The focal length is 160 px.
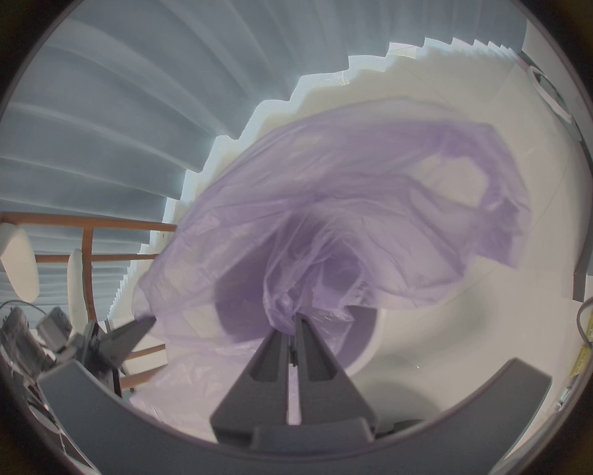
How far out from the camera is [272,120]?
489 mm

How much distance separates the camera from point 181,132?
40.2 centimetres

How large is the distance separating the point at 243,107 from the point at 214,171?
26.7cm

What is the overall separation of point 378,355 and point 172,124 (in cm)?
90.0

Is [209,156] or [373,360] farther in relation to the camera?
[209,156]

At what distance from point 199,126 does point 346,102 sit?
0.509 meters

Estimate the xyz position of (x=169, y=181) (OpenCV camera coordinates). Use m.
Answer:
(-0.519, -0.228, 0.526)

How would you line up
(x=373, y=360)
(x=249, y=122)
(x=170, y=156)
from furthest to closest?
(x=249, y=122) → (x=170, y=156) → (x=373, y=360)

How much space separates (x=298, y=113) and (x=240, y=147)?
0.241 metres

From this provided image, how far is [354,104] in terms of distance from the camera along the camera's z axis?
1.264 ft

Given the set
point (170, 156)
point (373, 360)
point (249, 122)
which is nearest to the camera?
point (373, 360)

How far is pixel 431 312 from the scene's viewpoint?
29.2 cm

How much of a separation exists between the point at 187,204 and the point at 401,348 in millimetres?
918

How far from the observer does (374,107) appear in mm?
364

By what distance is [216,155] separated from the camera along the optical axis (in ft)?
1.887

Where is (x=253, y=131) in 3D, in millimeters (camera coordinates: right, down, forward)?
(-157, -393, 516)

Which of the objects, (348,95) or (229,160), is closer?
(348,95)

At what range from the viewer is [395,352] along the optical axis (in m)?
0.313

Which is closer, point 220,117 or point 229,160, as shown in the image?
point 220,117

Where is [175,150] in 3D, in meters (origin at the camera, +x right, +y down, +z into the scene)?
(-0.399, -0.289, 0.409)

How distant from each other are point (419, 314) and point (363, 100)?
0.617m

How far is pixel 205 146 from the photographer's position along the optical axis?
0.508m

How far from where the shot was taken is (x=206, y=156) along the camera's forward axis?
1.735 ft
